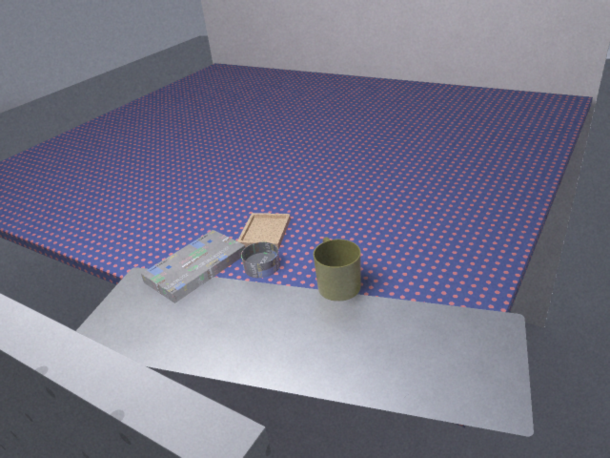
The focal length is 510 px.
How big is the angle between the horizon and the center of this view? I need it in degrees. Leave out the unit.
34
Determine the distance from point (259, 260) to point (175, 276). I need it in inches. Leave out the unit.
5.9
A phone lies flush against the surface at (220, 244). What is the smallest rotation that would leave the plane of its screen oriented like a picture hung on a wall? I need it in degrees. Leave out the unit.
90
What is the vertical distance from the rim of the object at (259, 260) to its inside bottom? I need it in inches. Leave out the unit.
0.9
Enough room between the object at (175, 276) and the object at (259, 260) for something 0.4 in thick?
Yes
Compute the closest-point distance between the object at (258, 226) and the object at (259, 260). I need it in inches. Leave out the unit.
0.8
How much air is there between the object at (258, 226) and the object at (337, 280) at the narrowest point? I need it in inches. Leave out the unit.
4.0
